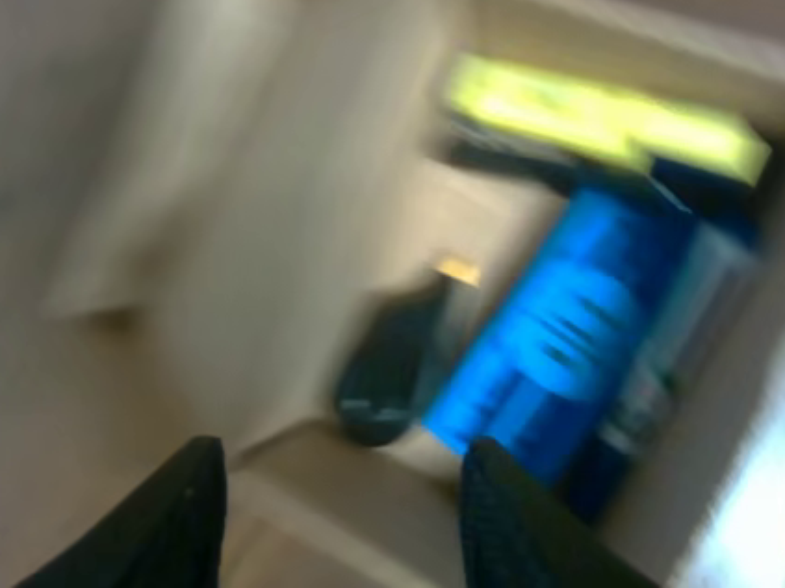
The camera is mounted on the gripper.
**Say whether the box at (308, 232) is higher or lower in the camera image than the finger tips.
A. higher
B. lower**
A. higher

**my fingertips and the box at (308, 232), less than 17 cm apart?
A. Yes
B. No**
B. No

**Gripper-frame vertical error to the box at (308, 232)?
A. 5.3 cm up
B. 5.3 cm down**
B. 5.3 cm down

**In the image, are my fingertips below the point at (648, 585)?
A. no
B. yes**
A. no

